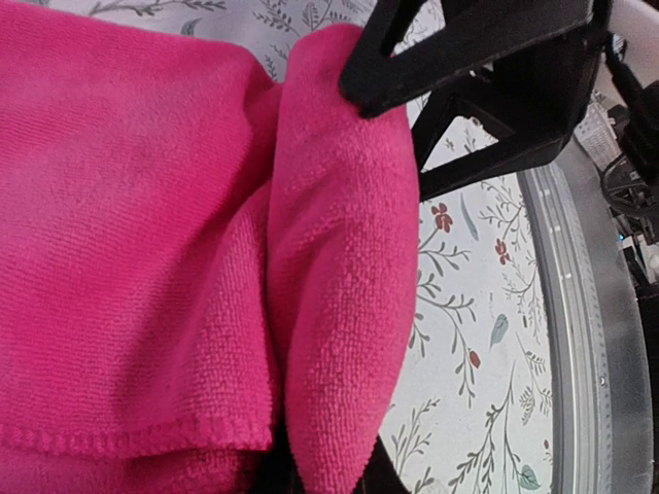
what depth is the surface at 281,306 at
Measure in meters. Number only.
0.077

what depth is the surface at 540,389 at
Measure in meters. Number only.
0.188

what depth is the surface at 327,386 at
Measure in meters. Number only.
0.063

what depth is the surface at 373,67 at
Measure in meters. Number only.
0.088

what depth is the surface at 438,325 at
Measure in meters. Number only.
0.153

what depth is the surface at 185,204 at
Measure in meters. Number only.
0.094

